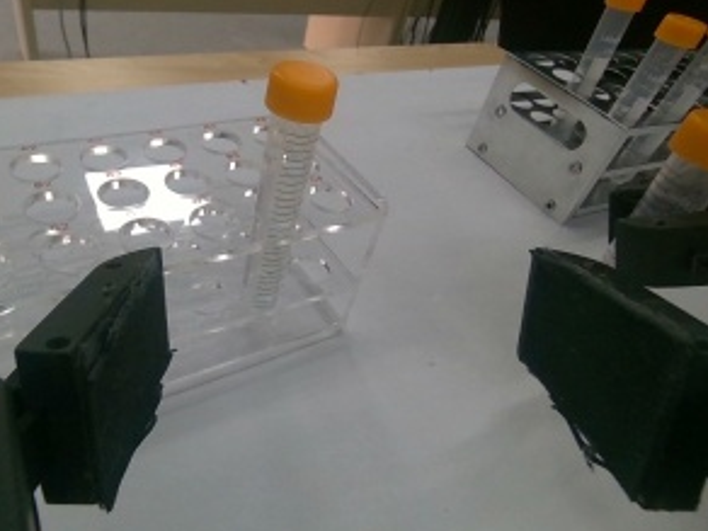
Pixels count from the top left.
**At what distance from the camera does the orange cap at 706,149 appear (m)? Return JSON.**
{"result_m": 0.159}

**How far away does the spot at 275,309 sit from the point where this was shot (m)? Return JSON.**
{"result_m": 0.214}

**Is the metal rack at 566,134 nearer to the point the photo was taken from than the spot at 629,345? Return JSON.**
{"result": false}

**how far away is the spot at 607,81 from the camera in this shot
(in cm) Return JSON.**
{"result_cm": 37.2}

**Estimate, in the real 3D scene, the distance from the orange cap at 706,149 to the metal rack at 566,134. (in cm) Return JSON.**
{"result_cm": 20.9}

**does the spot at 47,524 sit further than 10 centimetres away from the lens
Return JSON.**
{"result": true}

